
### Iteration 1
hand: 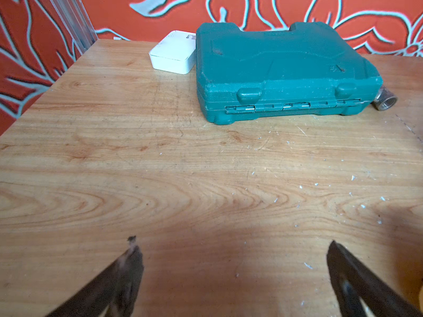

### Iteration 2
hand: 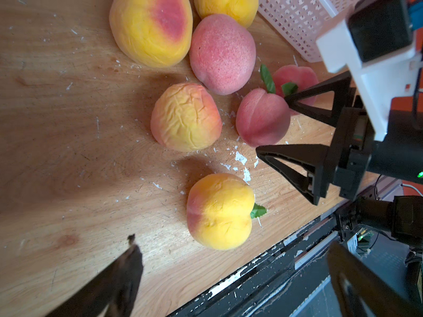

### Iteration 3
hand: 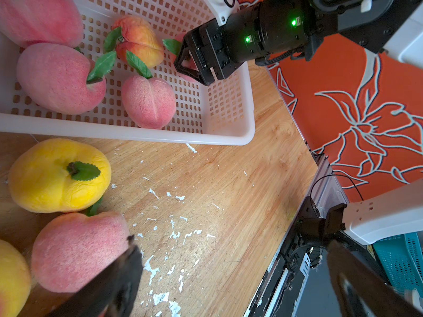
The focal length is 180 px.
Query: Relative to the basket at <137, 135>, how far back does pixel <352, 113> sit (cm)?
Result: The difference in camera distance, pixel <352, 113> minus the basket at <137, 135>, is 31.1 centimetres.
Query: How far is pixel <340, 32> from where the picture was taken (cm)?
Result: Pixel <340, 32> lies at roughly 16.3 centimetres from the camera.
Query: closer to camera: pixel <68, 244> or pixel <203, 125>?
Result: Between pixel <68, 244> and pixel <203, 125>, the lens is nearest to pixel <68, 244>.
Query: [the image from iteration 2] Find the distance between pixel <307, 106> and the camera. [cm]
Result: The scene depth at pixel <307, 106> is 22.8 centimetres.
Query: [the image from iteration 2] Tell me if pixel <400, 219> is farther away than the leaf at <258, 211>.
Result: Yes
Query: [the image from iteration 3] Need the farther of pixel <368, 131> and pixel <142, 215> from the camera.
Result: Seen from the camera, of pixel <368, 131> and pixel <142, 215> the further one is pixel <368, 131>.
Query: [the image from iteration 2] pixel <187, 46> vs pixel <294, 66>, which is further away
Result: Looking at pixel <187, 46> and pixel <294, 66>, the one further back is pixel <294, 66>.
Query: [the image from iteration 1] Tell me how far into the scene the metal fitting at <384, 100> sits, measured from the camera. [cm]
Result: The metal fitting at <384, 100> lies at roughly 23.1 centimetres from the camera.
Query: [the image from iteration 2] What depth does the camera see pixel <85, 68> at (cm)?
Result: The distance between the lens and pixel <85, 68> is 19.1 centimetres.
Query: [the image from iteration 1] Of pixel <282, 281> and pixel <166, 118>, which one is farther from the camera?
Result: Of pixel <166, 118> and pixel <282, 281>, the camera is farther from pixel <166, 118>.
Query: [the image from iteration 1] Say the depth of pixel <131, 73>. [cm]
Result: From the lens, pixel <131, 73> is about 31.9 centimetres away.
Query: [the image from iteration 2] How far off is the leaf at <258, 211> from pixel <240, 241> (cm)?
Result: Going straight from pixel <240, 241> to the leaf at <258, 211> covers 4.4 centimetres.
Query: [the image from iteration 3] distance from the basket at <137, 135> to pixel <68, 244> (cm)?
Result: A string stretched from the basket at <137, 135> to pixel <68, 244> would measure 11.2 centimetres.
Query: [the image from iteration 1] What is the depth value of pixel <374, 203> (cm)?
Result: The estimated depth of pixel <374, 203> from the camera is 16.8 centimetres.
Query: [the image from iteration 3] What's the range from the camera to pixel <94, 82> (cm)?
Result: The distance between the lens and pixel <94, 82> is 22.6 centimetres.
